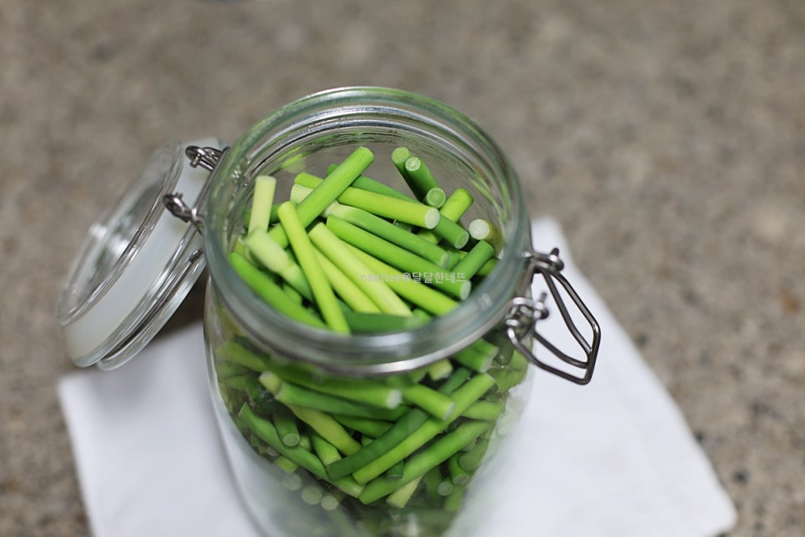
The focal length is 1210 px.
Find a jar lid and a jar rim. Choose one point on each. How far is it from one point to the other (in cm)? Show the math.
Jar lid: pixel (135, 263), depth ≈ 41.6 cm
Jar rim: pixel (379, 343), depth ≈ 36.4 cm
Offset in the image plane ≈ 8.9 cm
Depth offset = 41.6 − 36.4 = 5.2 cm
Total distance = √(offset in the image plane² + depth offset²) = √(8.9² + 5.2²) = 10.3 cm
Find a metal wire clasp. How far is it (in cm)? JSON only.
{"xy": [538, 312], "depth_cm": 39.4}
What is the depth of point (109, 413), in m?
0.51
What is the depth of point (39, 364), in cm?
55.7
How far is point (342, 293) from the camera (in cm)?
39.4
